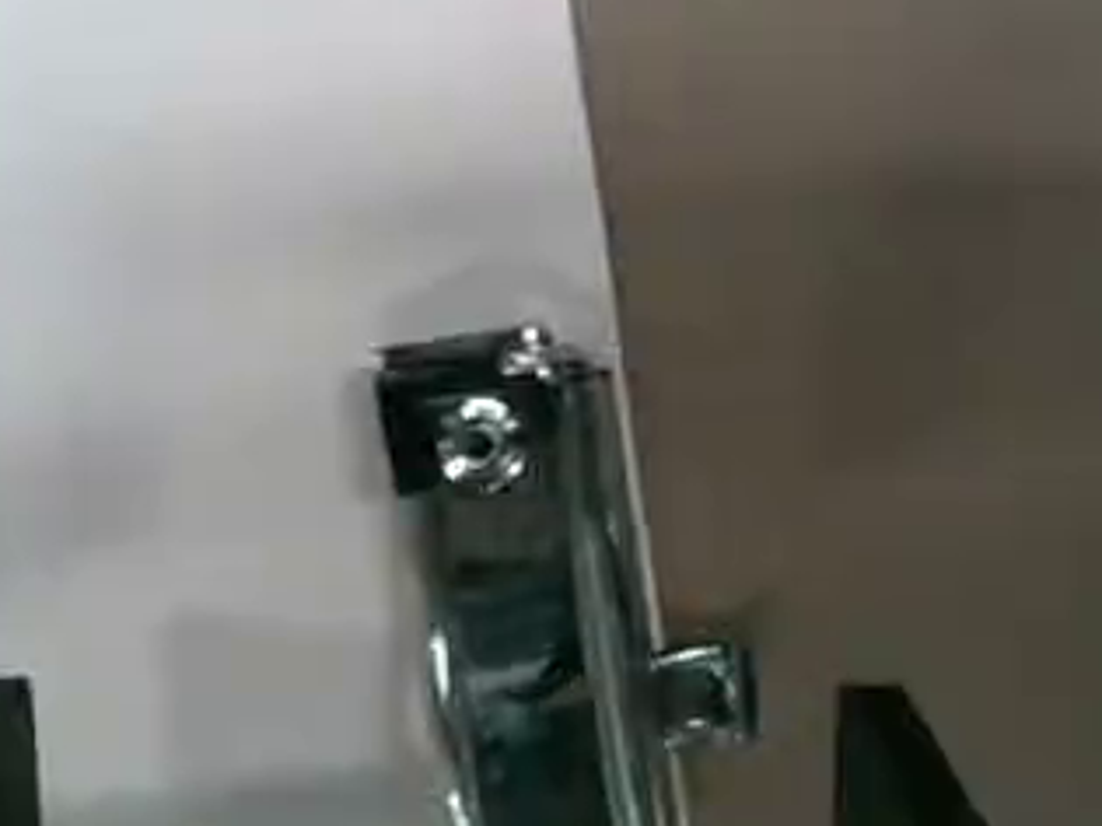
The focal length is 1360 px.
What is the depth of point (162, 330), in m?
0.17
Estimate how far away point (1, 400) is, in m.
0.17
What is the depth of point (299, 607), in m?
0.17
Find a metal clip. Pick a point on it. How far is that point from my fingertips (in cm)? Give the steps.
Where the fingertips would meet: at (445, 705), depth ≈ 15.6 cm
Metal clip: at (561, 698), depth ≈ 16.5 cm
Forward = object depth - fingertip depth = 16.5 - 15.6 = 0.9 cm
Right of the fingertips ≈ 1.4 cm
Down from the fingertips ≈ 0.2 cm
Total distance = √(forward² + right² + down²) = √(0.9² + 1.4² + 0.2²) = 1.7 cm
